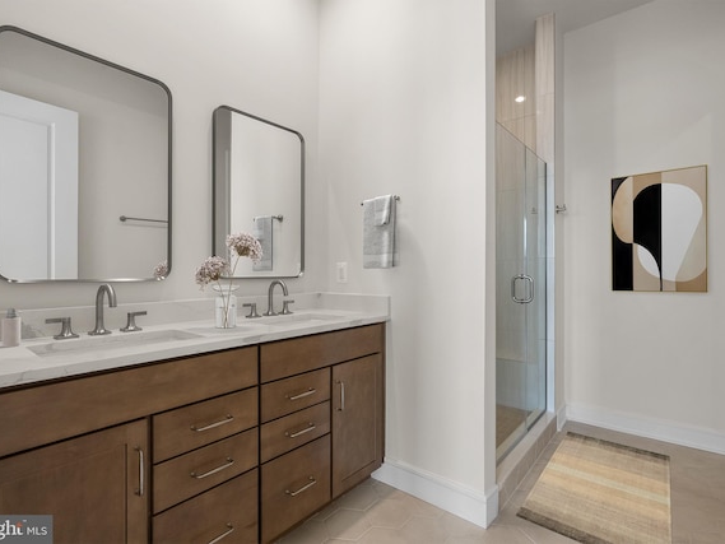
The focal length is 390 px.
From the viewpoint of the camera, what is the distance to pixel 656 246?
2.70 m

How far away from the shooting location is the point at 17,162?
1.40 m

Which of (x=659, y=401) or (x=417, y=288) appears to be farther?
(x=659, y=401)

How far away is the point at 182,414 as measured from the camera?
1257 mm

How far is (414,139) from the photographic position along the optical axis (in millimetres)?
2083

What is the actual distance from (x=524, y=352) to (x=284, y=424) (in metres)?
1.63

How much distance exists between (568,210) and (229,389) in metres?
2.86

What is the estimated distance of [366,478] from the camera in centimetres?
208

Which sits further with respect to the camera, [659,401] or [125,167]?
[659,401]

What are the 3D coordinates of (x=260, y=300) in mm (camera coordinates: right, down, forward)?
(-563, 156, 2179)

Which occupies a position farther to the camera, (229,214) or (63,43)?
(229,214)

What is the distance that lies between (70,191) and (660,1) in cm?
377

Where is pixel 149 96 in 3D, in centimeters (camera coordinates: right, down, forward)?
(-93, -77, 174)

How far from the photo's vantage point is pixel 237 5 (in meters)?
2.08

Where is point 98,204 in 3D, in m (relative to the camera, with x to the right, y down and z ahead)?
(-1.06, -0.27, 1.60)

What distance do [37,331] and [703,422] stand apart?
146 inches

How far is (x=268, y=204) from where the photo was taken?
2.23 metres

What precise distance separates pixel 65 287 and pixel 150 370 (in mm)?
648

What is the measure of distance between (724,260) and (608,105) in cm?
136

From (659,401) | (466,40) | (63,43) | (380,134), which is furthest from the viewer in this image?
(659,401)

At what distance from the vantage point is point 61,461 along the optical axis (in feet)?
3.32

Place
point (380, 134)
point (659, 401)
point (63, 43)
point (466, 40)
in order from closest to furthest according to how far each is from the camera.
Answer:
point (63, 43)
point (466, 40)
point (380, 134)
point (659, 401)

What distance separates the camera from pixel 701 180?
2533 millimetres
